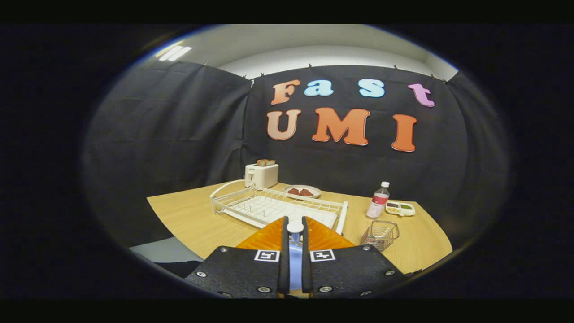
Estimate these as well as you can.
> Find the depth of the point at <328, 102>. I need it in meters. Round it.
0.63 meters
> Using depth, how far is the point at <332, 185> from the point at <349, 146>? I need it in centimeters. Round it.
28 centimeters
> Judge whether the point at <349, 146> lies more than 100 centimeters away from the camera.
nope
